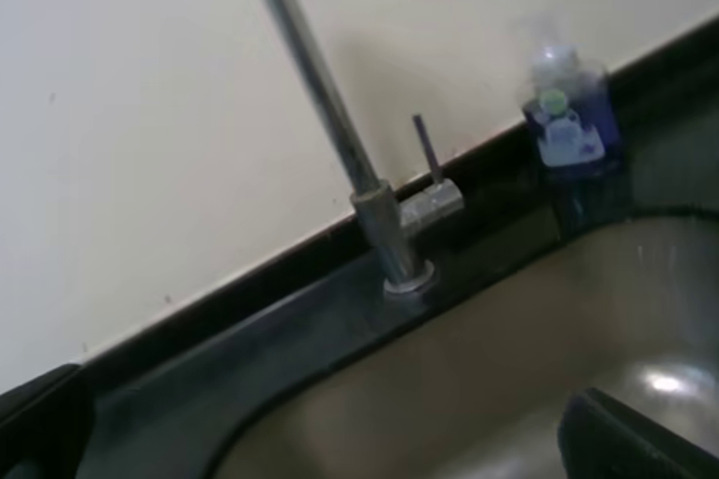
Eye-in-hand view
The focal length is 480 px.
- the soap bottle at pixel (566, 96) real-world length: 4.6 in
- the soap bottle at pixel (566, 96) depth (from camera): 13.6 in
